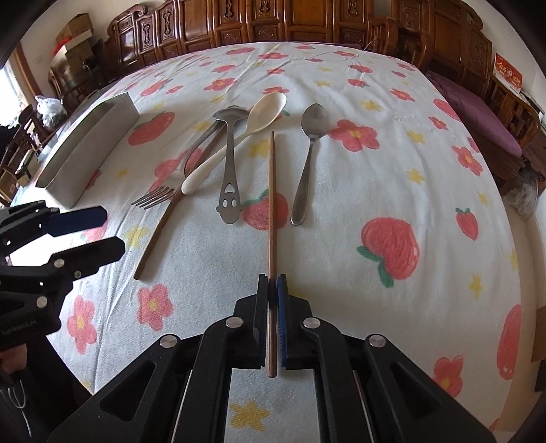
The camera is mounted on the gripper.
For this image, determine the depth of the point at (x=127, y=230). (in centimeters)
Approx. 16.1 centimeters

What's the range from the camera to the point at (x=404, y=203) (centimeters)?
Approx. 14.9 centimeters

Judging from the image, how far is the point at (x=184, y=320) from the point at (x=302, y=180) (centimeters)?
Approx. 13.8 centimeters

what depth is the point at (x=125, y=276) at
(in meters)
Approx. 0.140 meters

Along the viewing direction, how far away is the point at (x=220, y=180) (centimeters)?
Approx. 17.5 centimeters

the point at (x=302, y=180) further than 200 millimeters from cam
No

